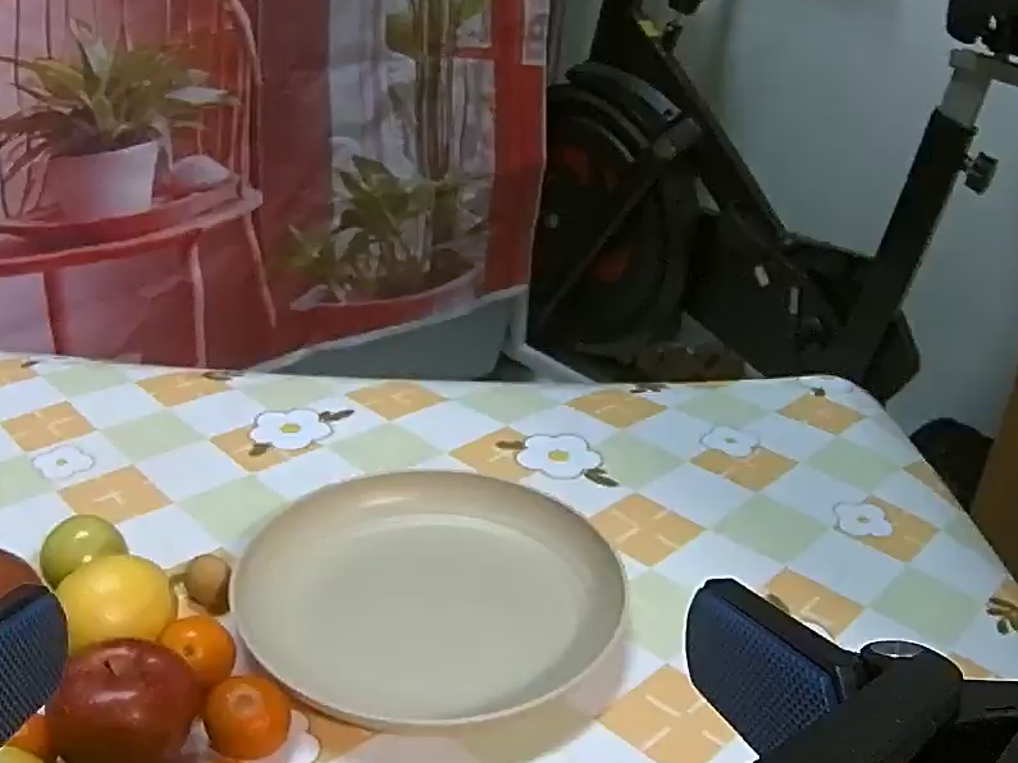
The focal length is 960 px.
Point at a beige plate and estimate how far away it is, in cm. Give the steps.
Position in the image: (416, 599)
Endpoints: (233, 600), (624, 600)
Size in pixels = 624 − 233 = 391 px
Real size ≈ 19.4 cm
Depth = focal length × real size ÷ size in pixels = 960 × 19.4 ÷ 391 = 47.6 cm
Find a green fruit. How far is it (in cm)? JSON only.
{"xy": [74, 542], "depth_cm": 46.9}
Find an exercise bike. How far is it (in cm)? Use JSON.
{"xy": [658, 229], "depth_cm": 147.1}
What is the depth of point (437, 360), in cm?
156.5
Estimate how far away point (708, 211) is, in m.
1.416
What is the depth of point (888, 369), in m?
1.235
